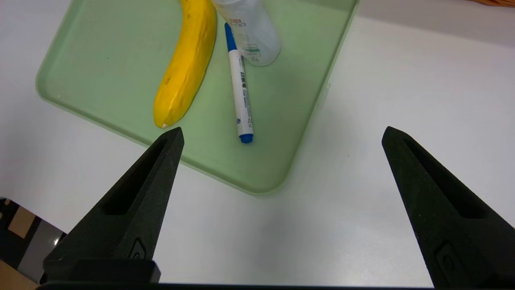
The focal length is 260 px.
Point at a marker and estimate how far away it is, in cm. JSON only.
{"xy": [240, 93], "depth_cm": 28.7}
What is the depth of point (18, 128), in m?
0.373
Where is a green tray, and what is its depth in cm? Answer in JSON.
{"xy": [106, 61], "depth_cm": 35.4}
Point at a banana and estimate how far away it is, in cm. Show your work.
Position in the image: (185, 73)
Endpoints: (171, 60), (205, 69)
Size in pixels = √((205 − 171)² + (69 − 60)²) = 35 px
Real size ≈ 3.9 cm
Distance = focal length × real size ÷ size in pixels = 260 × 3.9 ÷ 35 = 29.0 cm
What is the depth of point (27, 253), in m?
0.459
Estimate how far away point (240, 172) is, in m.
0.289
